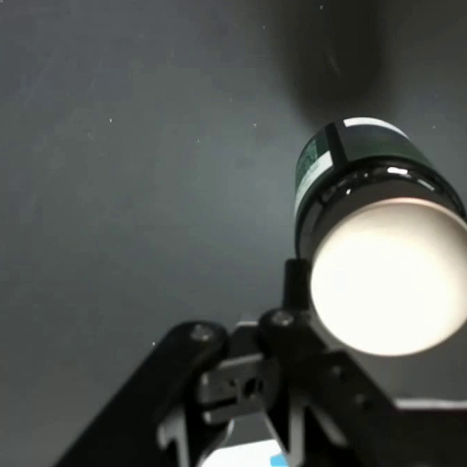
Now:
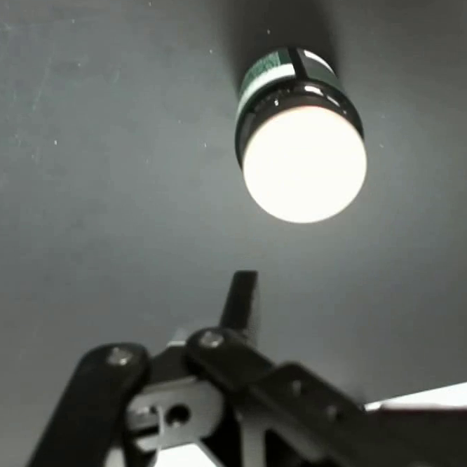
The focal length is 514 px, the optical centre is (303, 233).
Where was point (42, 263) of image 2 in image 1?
[91, 247]
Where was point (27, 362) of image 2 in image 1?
[72, 351]
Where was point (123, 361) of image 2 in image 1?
on the gripper
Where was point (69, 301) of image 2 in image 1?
[115, 288]
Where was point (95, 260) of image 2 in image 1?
[143, 246]
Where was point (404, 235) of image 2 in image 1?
hidden
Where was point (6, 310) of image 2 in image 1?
[55, 295]
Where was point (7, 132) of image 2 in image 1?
[64, 111]
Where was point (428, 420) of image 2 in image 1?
on the gripper
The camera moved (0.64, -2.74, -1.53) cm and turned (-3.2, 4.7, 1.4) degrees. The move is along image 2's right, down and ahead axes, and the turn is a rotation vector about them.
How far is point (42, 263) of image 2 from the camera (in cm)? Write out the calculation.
In image 1: (91, 247)
Lens distortion: small
Corrected for the turn = (91, 247) rotated by (3.2, -4.7, -1.4) degrees = (40, 224)
Parallax in y = 224 − 263 = -39 px
Pixels from centre = 224 − 233 = -9 px
Depth = (focal length × move down − pixels from centre × move ahead) ÷ parallax = (514 × (-2.74) − (-9) × (-1.53)) ÷ (-39) = (-1408.36 − 13.77) ÷ (-39) = -1422.13 ÷ (-39) = 36.5 cm
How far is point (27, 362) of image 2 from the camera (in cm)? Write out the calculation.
In image 1: (72, 351)
Lens distortion: small
Corrected for the turn = (72, 351) rotated by (3.2, -4.7, -1.4) degrees = (25, 332)
Parallax in y = 332 − 362 = -30 px
Pixels from centre = 332 − 233 = 99 px
Depth = (focal length × move down − pixels from centre × move ahead) ÷ parallax = (514 × (-2.74) − 99 × (-1.53)) ÷ (-30) = (-1408.36 − (-151.47)) ÷ (-30) = -1256.89 ÷ (-30) = 41.9 cm
